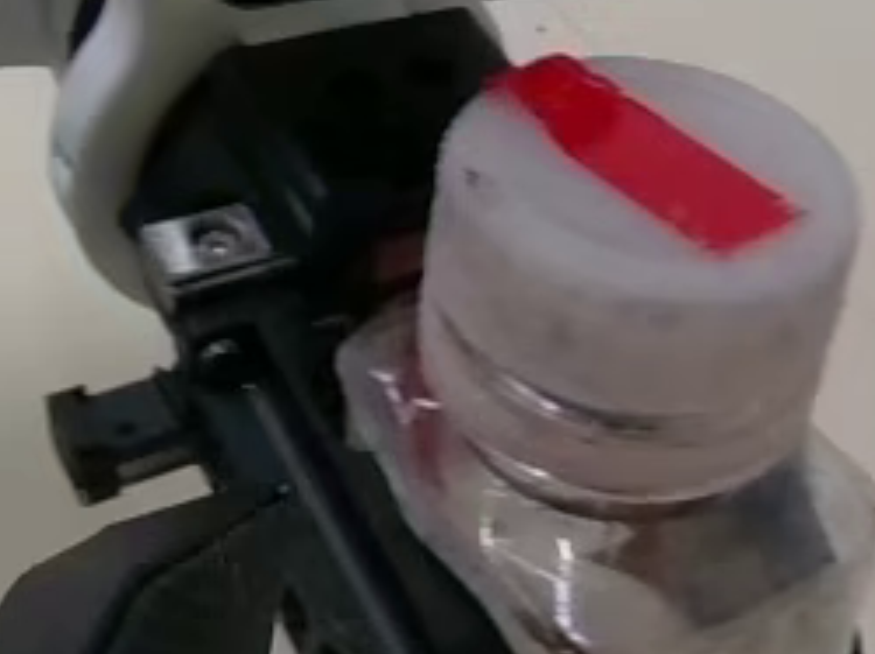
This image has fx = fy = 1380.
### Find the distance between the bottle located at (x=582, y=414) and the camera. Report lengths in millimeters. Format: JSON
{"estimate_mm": 115}

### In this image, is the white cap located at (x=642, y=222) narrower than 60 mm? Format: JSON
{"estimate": true}

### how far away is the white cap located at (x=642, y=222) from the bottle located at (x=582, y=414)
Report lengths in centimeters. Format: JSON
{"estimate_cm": 1.7}

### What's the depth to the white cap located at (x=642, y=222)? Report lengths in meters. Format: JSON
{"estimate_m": 0.114}

